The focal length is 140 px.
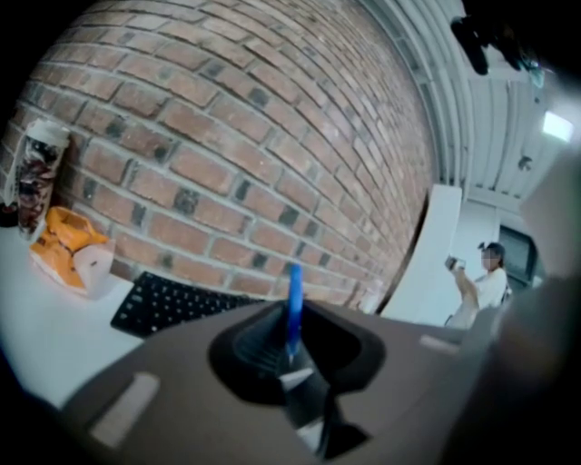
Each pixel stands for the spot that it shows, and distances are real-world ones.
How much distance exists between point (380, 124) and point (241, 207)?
564 mm

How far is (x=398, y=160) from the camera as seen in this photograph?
48.7 centimetres

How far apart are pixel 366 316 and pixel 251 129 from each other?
0.296 metres

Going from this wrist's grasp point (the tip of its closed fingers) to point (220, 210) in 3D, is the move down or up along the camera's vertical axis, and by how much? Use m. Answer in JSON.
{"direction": "up", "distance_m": 0.093}

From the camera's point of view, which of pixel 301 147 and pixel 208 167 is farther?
pixel 301 147

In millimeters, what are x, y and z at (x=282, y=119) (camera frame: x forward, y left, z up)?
(225, 17, 225)

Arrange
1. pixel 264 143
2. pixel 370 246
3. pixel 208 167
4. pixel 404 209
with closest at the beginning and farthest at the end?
pixel 208 167
pixel 264 143
pixel 370 246
pixel 404 209

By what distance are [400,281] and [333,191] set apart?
1.089 meters

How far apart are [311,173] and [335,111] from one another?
0.189m

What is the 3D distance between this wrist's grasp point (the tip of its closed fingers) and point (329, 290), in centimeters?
40.1

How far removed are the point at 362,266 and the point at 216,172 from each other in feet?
1.981

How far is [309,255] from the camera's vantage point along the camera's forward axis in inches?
14.13

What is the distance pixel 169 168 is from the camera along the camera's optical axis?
162mm

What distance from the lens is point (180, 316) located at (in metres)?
0.145

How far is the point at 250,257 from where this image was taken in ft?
0.906

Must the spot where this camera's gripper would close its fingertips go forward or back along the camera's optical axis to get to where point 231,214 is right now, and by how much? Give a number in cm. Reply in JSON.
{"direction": "forward", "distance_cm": 12.5}

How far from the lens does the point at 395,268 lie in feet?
2.816

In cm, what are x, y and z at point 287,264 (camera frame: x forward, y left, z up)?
(33.0, 1.0, -7.8)

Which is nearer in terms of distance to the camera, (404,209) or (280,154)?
(280,154)

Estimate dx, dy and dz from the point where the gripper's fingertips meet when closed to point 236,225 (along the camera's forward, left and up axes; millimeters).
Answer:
(135, 110, 67)

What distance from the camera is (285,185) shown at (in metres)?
0.271

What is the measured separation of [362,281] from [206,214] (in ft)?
2.193

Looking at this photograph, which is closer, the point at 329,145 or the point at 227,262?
the point at 227,262

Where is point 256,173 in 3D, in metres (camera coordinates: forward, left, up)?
(0.236, 0.064, 0.109)

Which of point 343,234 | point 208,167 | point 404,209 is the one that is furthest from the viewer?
point 404,209

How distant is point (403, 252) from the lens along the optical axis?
2.861 feet

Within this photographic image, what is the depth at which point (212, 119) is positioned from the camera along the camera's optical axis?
170 millimetres
